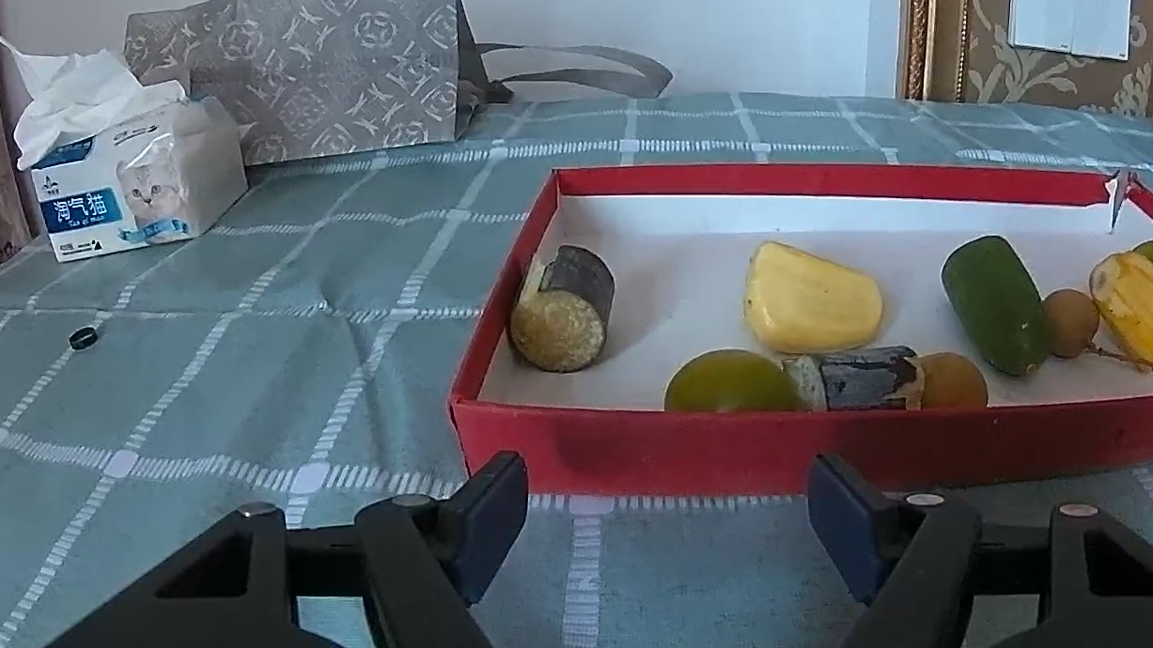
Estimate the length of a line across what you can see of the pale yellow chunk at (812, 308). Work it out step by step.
True span ≈ 5.2 cm
Endpoints: (744, 285), (878, 332)
Apparent span = √((878 − 744)² + (332 − 285)²) = 142 px
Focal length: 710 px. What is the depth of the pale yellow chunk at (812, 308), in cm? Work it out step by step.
Depth = focal length × true span / apparent span = 710 × 5.2 / 142 = 26.0 cm
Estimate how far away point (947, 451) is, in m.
0.180
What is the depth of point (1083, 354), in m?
0.247
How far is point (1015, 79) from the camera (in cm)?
69.7
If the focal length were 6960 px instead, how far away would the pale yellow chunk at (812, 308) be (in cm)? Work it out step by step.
Depth = focal length × true span / apparent span = 6960 × 5.2 / 142 = 254.9 cm
